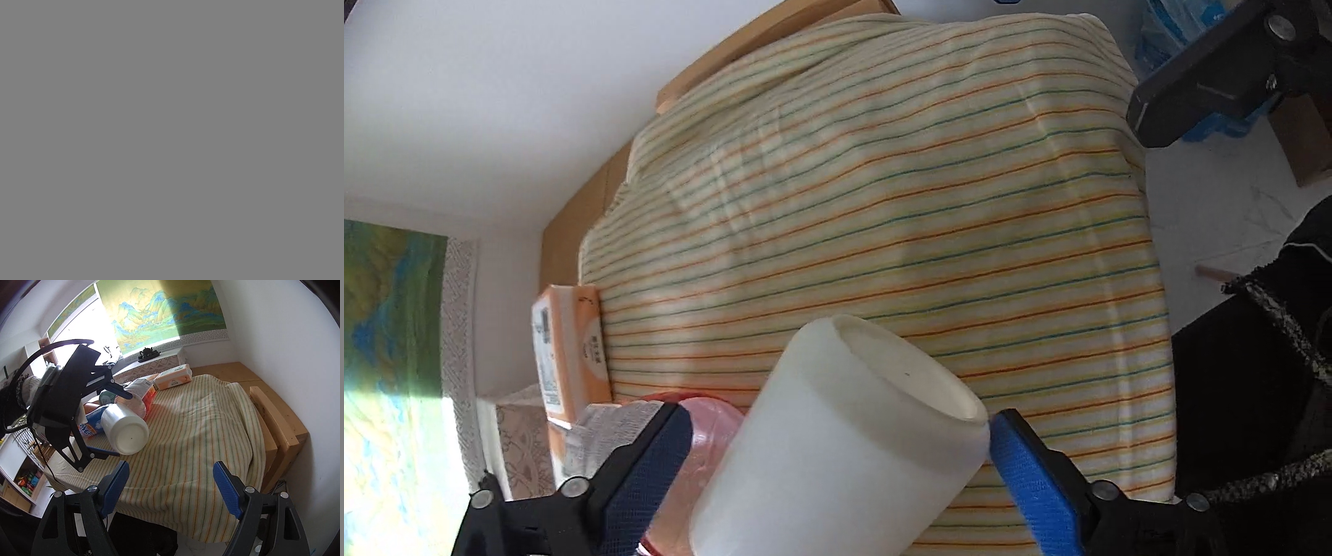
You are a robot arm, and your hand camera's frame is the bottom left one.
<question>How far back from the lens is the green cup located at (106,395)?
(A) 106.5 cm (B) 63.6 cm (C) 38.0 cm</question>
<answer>(C)</answer>
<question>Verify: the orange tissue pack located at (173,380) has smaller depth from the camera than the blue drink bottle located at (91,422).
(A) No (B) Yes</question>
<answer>(A)</answer>
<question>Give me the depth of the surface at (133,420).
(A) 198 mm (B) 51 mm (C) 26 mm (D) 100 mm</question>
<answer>(A)</answer>
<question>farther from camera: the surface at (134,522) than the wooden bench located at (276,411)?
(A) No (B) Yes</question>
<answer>(B)</answer>
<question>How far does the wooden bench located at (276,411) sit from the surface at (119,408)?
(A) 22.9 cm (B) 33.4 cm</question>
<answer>(B)</answer>
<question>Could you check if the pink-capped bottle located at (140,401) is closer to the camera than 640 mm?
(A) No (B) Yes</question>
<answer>(B)</answer>
